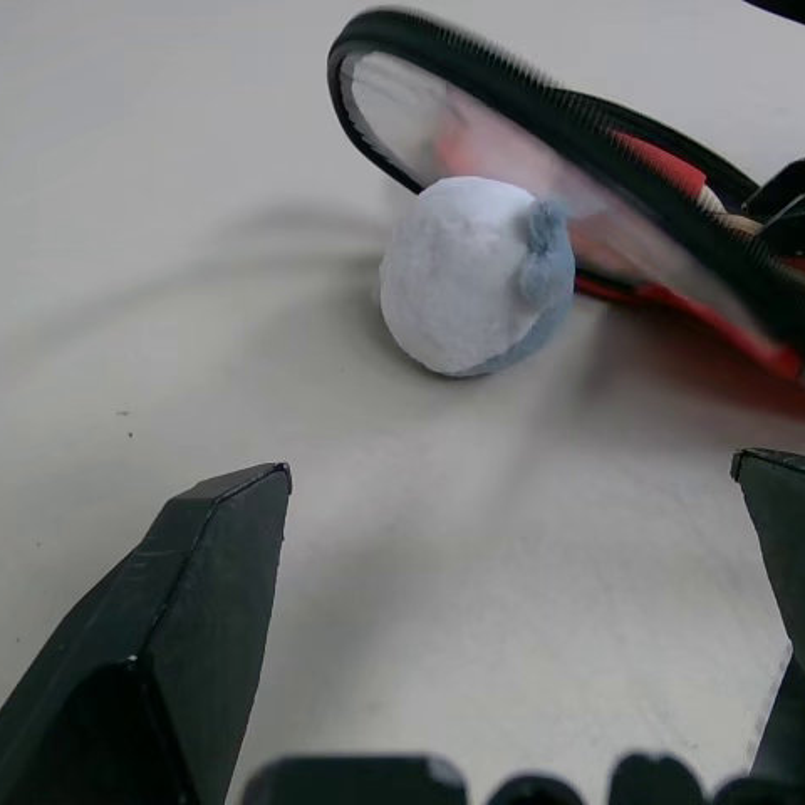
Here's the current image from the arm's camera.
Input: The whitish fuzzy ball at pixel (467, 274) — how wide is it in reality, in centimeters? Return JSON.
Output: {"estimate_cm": 6.2}
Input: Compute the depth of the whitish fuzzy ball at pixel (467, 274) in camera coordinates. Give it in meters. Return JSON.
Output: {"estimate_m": 0.196}
